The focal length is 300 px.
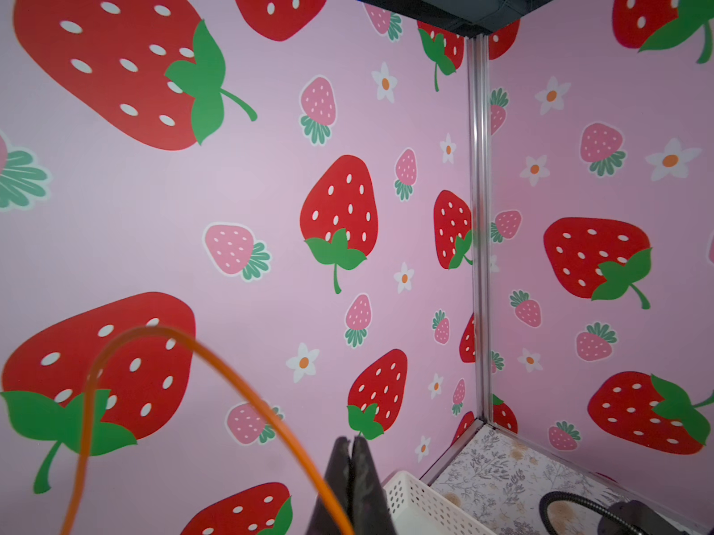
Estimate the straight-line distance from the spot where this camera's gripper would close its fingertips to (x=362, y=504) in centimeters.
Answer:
2.8

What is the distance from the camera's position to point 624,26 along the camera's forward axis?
1.719 feet

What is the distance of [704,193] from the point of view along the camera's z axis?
49.6cm

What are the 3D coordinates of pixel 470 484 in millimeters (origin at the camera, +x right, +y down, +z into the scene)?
(267, 481, 690)

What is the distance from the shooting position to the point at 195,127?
374mm

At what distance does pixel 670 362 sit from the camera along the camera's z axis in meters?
0.57

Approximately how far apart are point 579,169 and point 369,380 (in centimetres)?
58.0

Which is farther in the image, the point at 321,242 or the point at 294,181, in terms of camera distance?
the point at 321,242

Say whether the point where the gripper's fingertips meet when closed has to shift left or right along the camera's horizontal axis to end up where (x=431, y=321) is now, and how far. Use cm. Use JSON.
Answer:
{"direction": "right", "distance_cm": 18.2}

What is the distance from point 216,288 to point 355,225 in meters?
0.26

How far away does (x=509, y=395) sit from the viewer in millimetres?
855

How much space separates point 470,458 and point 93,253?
0.87m

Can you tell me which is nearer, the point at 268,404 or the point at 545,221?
the point at 268,404

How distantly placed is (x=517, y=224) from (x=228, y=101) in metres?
0.66

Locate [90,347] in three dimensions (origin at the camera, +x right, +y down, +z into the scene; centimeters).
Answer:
(-29.6, 8.3, 32.3)

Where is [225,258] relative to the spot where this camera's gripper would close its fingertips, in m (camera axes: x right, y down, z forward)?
(-0.179, -0.066, 0.317)

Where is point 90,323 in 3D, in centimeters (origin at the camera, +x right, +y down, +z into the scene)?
(-29.4, 5.7, 32.2)

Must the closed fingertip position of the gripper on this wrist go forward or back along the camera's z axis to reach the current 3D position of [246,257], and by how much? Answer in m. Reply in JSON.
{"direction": "forward", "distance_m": 0.334}

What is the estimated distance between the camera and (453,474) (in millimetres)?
722

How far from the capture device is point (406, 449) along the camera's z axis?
70.0cm

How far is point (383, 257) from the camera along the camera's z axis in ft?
1.96

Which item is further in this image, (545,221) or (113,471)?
(545,221)

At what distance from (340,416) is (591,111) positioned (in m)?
0.72

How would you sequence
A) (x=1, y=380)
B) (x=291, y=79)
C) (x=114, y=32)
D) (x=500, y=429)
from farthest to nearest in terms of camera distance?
(x=500, y=429) → (x=291, y=79) → (x=114, y=32) → (x=1, y=380)

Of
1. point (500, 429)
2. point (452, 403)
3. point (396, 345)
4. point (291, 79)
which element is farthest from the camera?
point (500, 429)

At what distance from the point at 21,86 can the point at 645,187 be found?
0.87m

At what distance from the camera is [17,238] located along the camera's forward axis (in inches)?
11.15
